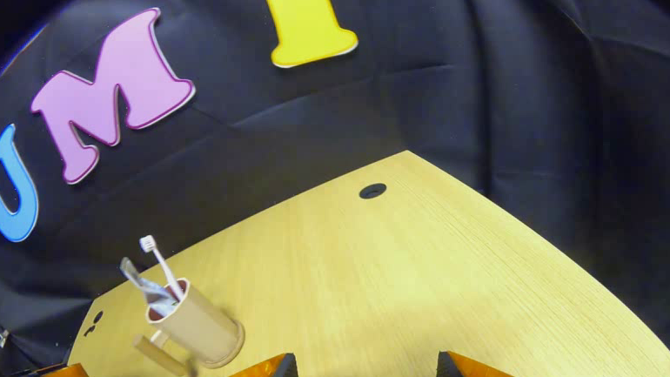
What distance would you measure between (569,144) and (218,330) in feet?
2.22

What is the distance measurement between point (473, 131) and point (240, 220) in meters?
0.58

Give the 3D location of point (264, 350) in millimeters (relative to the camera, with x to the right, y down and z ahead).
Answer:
(-82, 195, 251)

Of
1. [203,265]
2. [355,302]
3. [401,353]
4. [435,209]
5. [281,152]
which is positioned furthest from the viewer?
[281,152]

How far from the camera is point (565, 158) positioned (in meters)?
0.42

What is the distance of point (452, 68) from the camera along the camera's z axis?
0.52 metres

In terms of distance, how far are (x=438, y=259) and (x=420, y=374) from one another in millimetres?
154

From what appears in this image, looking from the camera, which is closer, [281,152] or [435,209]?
[435,209]

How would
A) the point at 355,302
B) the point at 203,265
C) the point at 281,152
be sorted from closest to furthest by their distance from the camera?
the point at 355,302, the point at 203,265, the point at 281,152

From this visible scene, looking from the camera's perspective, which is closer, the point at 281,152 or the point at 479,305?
the point at 479,305

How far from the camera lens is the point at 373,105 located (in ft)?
1.86

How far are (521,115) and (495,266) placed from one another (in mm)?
379

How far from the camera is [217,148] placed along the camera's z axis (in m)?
0.53

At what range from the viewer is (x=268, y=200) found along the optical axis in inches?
24.68

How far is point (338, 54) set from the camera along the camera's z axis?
19.49 inches

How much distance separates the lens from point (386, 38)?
19.32 inches

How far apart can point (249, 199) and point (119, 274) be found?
487mm

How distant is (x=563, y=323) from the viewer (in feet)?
0.51

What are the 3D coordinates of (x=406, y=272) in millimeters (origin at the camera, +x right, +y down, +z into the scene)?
(80, 104, 292)

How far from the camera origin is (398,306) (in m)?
0.25

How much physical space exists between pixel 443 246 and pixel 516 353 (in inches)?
6.79

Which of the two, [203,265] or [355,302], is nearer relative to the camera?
[355,302]

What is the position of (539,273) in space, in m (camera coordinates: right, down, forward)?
(0.211, 0.089, 0.219)
